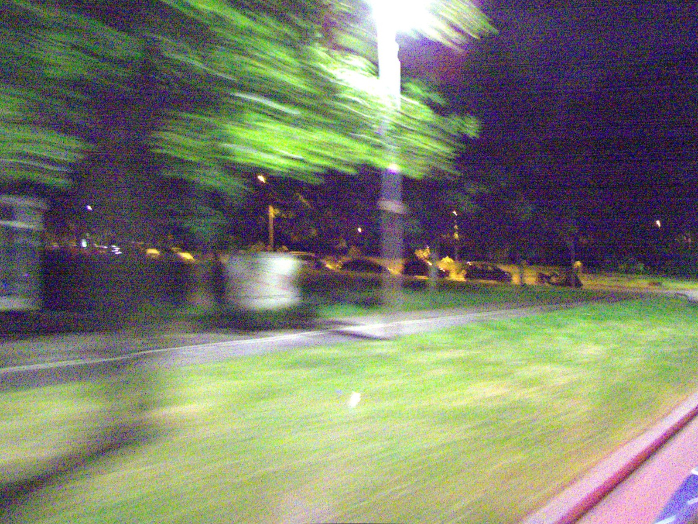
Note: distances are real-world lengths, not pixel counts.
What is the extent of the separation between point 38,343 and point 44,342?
1.08 feet

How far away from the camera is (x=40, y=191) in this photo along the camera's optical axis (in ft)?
36.7

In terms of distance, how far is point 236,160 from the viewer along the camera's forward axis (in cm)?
405

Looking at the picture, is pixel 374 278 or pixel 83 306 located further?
pixel 374 278

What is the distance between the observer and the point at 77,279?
62.1 feet

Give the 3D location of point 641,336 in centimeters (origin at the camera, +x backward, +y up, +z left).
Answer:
(-848, -141, -580)

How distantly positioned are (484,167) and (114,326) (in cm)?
1298

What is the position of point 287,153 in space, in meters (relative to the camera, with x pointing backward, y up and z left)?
(-3.78, 0.91, 0.54)

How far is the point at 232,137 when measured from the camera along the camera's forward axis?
148 inches

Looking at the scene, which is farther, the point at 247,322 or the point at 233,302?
the point at 233,302

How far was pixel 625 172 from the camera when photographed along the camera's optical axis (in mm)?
41912

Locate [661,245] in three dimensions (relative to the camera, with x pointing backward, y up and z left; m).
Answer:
(-41.82, 1.60, -30.63)

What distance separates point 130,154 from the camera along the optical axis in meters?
2.98

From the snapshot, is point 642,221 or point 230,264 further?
point 642,221

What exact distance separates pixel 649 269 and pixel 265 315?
43.8 m

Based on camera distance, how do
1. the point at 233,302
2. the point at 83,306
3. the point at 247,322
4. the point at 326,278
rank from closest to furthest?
the point at 247,322 < the point at 233,302 < the point at 83,306 < the point at 326,278

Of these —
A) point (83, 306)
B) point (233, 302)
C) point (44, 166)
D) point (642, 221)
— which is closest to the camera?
point (233, 302)

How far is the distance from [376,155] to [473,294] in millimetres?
15633

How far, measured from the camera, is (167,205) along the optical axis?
11.7m

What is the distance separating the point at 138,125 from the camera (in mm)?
2920

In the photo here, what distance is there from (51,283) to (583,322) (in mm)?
19149

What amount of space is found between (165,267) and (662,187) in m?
45.9

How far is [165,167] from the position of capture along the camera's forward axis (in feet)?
31.8
